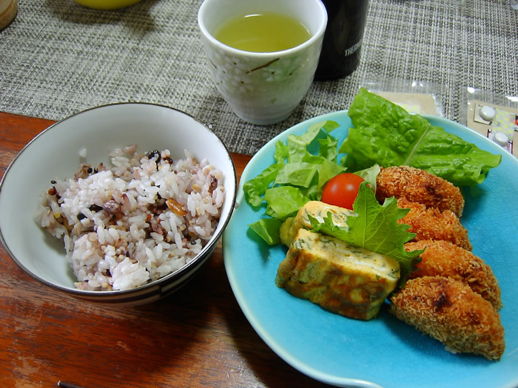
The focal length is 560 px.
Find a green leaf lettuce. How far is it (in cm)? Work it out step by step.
Location: (409, 143)
Opposite edges: (353, 123), (495, 166)
Size in the image = √((495 − 353)² + (166 − 123)²) = 148 px
Physical size ≈ 9.0 cm
Depth = focal length × physical size / size in the image = 560 × 9.0 / 148 = 34.1 cm
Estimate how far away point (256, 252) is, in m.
0.296
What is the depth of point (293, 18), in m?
0.367
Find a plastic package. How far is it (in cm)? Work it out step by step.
Location: (409, 95)
Opposite edges: (362, 82), (442, 104)
Size in the image = √((442 − 362)² + (104 − 82)²) = 83 px
Physical size ≈ 5.9 cm
Depth = focal length × physical size / size in the image = 560 × 5.9 / 83 = 39.8 cm
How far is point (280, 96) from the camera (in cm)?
34.7
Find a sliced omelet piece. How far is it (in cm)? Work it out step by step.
Location: (337, 275)
Opposite edges: (283, 260), (392, 290)
Size in the image = √((392 − 283)² + (290 − 260)²) = 113 px
Physical size ≈ 5.6 cm
Depth = focal length × physical size / size in the image = 560 × 5.6 / 113 = 27.8 cm
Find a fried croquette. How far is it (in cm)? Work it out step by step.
Location: (451, 315)
Opposite edges: (400, 290), (504, 343)
Size in the image = √((504 − 400)² + (343 − 290)²) = 117 px
Physical size ≈ 5.5 cm
Depth = focal length × physical size / size in the image = 560 × 5.5 / 117 = 26.3 cm
